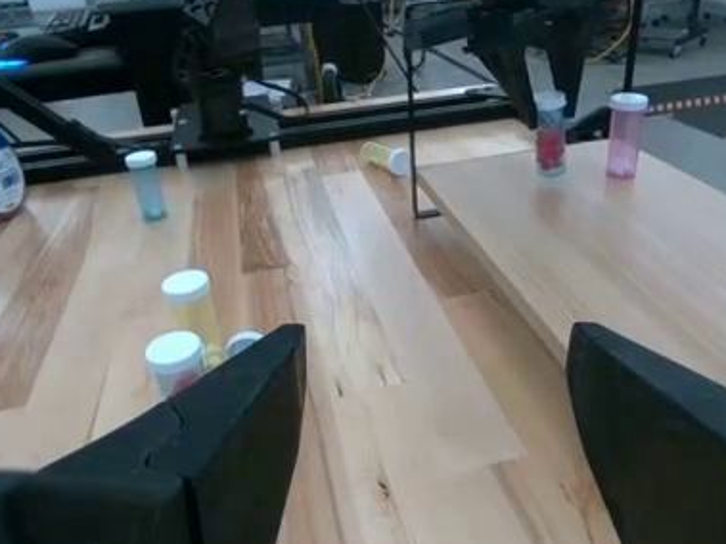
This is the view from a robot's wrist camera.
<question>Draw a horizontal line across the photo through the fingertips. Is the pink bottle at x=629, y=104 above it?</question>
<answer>yes</answer>
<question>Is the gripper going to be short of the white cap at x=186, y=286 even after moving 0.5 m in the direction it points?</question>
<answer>no</answer>
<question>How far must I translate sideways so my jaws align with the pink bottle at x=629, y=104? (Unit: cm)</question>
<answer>17.3 cm right</answer>
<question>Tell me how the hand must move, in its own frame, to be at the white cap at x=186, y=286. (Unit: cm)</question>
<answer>12.2 cm left / 8.9 cm down / 22.3 cm forward</answer>
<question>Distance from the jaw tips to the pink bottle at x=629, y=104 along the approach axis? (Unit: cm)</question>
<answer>about 37.1 cm</answer>
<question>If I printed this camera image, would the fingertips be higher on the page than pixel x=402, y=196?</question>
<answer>no</answer>
